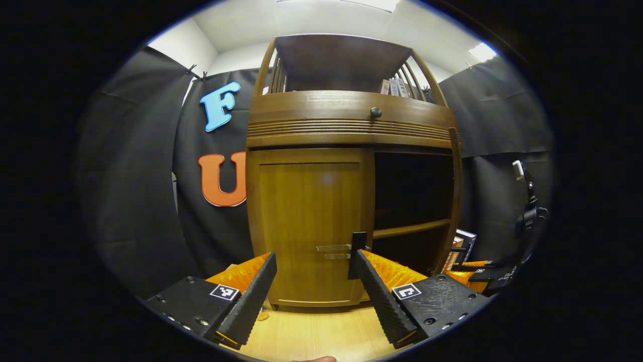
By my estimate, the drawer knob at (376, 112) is 290 mm from the camera.
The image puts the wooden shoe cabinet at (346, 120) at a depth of 300 mm.
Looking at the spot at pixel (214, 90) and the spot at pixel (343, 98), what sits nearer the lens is the spot at pixel (343, 98).
